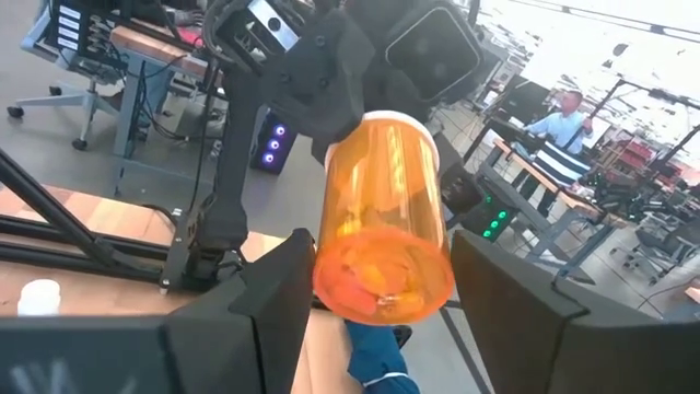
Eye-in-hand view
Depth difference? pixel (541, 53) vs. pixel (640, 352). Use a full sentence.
From the camera, pixel (541, 53) is more distant than pixel (640, 352) by 157.9 inches.
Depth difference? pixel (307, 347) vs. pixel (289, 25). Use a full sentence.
From the camera, pixel (307, 347) is more distant than pixel (289, 25) by 17.3 inches.
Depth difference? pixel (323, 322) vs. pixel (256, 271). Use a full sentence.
From the camera, pixel (323, 322) is more distant than pixel (256, 271) by 23.9 inches.
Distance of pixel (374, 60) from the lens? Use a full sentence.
From the viewpoint of this photo, pixel (374, 60) is 7.6 inches away.
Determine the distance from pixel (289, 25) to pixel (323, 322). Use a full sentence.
The real-world distance between pixel (289, 25) and pixel (323, 322) is approximately 23.7 inches.
